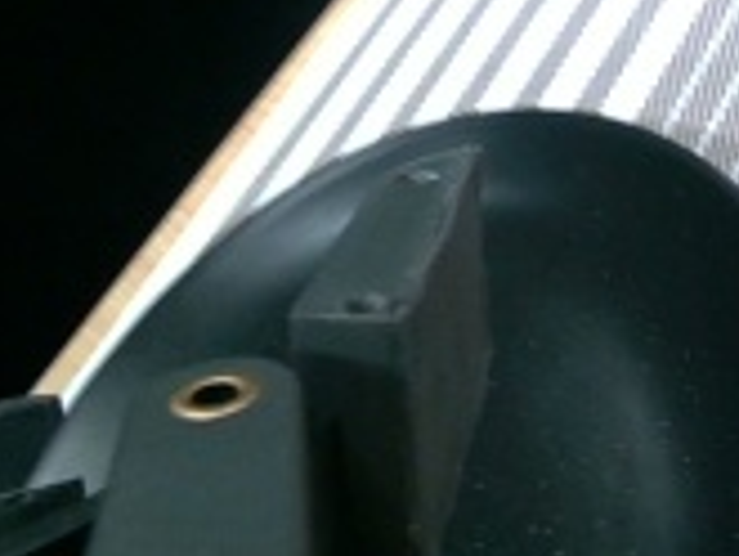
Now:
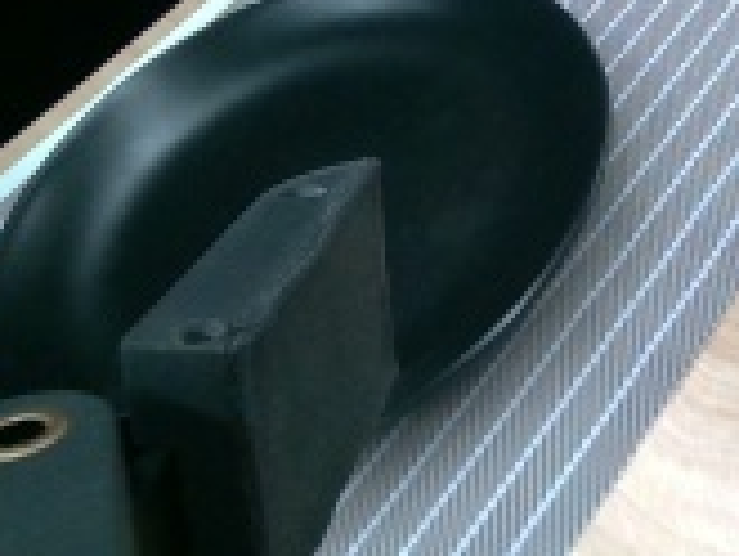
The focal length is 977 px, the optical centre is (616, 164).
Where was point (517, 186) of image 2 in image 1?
[698, 515]
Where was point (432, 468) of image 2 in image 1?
out of view
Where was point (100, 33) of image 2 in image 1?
[159, 170]
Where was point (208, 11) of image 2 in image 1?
[222, 191]
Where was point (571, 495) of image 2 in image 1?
out of view
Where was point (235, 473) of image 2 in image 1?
on the gripper
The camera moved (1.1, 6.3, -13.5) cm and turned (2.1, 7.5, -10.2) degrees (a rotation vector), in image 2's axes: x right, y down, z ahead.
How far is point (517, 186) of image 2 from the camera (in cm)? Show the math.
Match in image 1: (698, 515)
Lens distortion: small
Without the rotation = (698, 515) rotated by (-2.1, -7.5, 10.2) degrees = (503, 554)
Disparity in y = 554 − 186 = 368 px
Pixels from centre = 554 − 164 = 390 px
Depth = (focal length × move down − pixels from centre × move ahead) ÷ disparity = (977 × 6.3 − 390 × (-13.5)) ÷ 368 = (6155.1 − (-5265)) ÷ 368 = 11420.1 ÷ 368 = 31.0 cm
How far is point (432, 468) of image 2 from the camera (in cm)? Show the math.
Match in image 1: out of view, so can't triangulate
Estimated depth ≈ 25.9 cm
